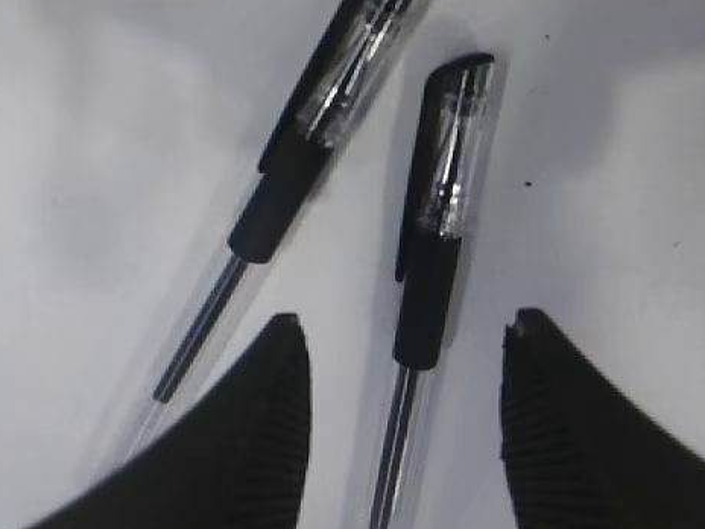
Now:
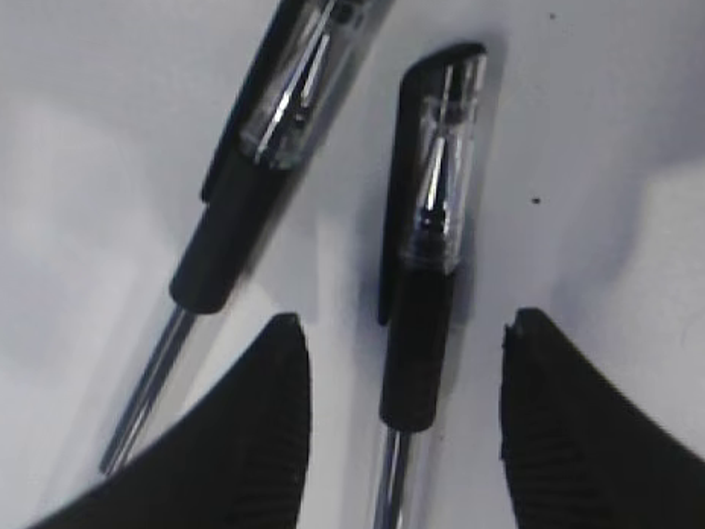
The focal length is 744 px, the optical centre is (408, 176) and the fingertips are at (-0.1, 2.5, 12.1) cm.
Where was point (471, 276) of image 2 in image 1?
[474, 241]
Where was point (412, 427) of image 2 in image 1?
[419, 366]
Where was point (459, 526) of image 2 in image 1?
[453, 462]
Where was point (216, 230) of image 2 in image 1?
[269, 195]
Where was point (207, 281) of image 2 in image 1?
[259, 236]
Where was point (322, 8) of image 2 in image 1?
[369, 20]
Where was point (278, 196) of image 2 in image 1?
[323, 168]
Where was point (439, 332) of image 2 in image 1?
[446, 287]
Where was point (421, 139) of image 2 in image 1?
[440, 126]
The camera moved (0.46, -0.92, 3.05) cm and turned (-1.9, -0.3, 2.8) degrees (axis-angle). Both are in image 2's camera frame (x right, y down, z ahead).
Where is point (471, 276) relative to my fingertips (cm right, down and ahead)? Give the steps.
In image 1: (474, 241)
Lens distortion: small
With the camera's turn undone = (474, 241) rotated by (1.9, 0.3, -2.8) degrees = (480, 213)
Parallax in y = 213 − 276 = -63 px
Pixels from centre = 213 − 176 = 37 px
Depth = (focal length × move down − pixels from centre × move ahead) ÷ parallax = (744 × (-0.92) − 37 × 3.05) ÷ (-63) = (-684.48 − 112.85) ÷ (-63) = -797.33 ÷ (-63) = 12.7 cm
Right of the camera = (x − centre x) × depth ÷ focal length = (471 − 408) × 12.7 ÷ 744 = 1.1 cm
Down from the camera = (y − centre y) × depth ÷ focal length = (276 − 176) × 12.7 ÷ 744 = 1.7 cm
Offset = (right, down, depth) − fingertips = (1.1, 1.7, 12.7) − (-0.1, 2.5, 12.1) = (1.2, -0.8, 0.6) cm
Between the fingers? maybe
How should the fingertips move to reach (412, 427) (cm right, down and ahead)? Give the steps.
In image 1: (419, 366)
Lens distortion: small
With the camera's turn undone = (419, 366) rotated by (1.9, 0.3, -2.8) degrees = (431, 339)
Parallax in y = 339 − 427 = -88 px
Pixels from centre = 339 − 176 = 163 px
Depth = (focal length × move down − pixels from centre × move ahead) ÷ parallax = (744 × (-0.92) − 163 × 3.05) ÷ (-88) = (-684.48 − 497.15) ÷ (-88) = -1181.63 ÷ (-88) = 13.4 cm
Right of the camera = (x − centre x) × depth ÷ focal length = (412 − 408) × 13.4 ÷ 744 = 0.1 cm
Down from the camera = (y − centre y) × depth ÷ focal length = (427 − 176) × 13.4 ÷ 744 = 4.5 cm
Offset = (right, down, depth) − fingertips = (0.1, 4.5, 13.4) − (-0.1, 2.5, 12.1) = (0.2, 2.0, 1.3) cm
Between the fingers? no
